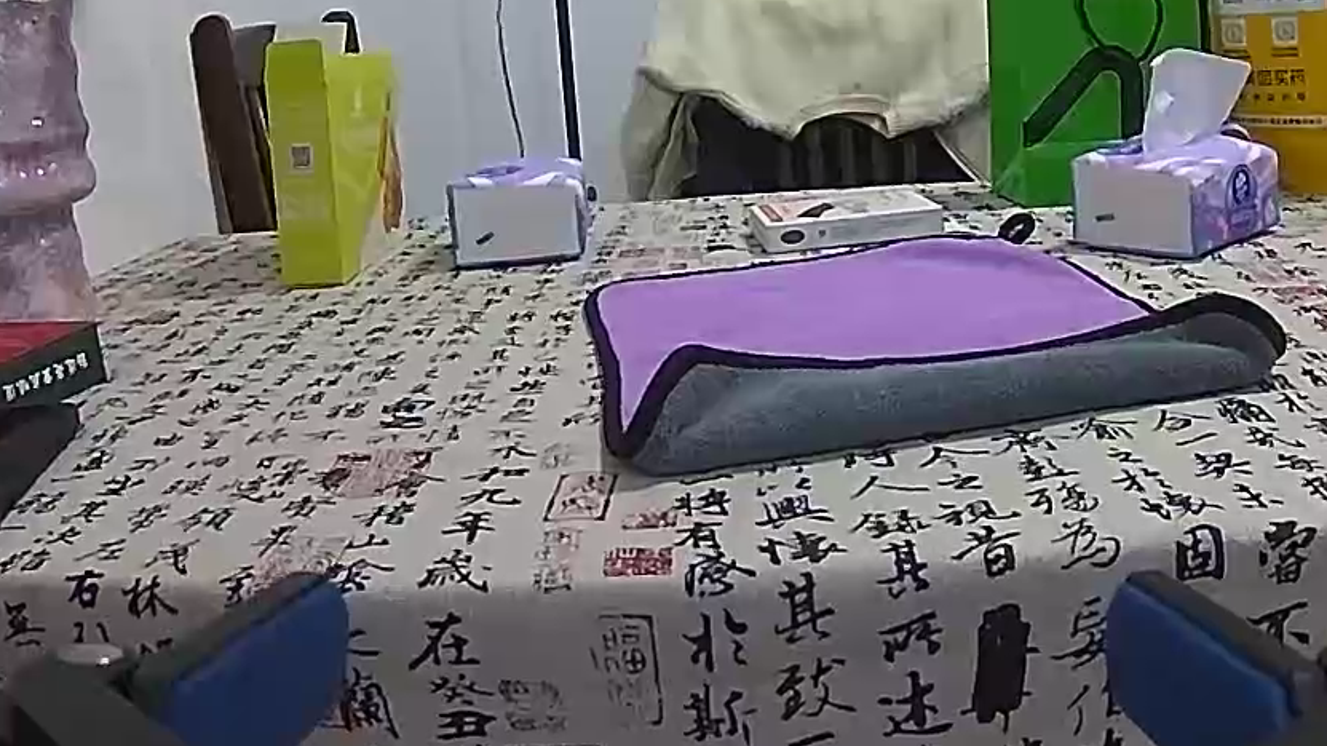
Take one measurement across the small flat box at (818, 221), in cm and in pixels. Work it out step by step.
Actual size ≈ 15.1 cm
Edges: (743, 227), (944, 213)
Apparent size = √((944 − 743)² + (227 − 213)²) = 201 px
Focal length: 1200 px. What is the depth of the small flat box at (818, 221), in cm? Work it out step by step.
Depth = focal length × actual size / apparent size = 1200 × 15.1 / 201 = 90.1 cm
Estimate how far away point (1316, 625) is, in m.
0.369
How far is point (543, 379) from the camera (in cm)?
59.3
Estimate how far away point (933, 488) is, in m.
0.424
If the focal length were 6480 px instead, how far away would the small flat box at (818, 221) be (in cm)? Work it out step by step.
Depth = focal length × actual size / apparent size = 6480 × 15.1 / 201 = 486.8 cm
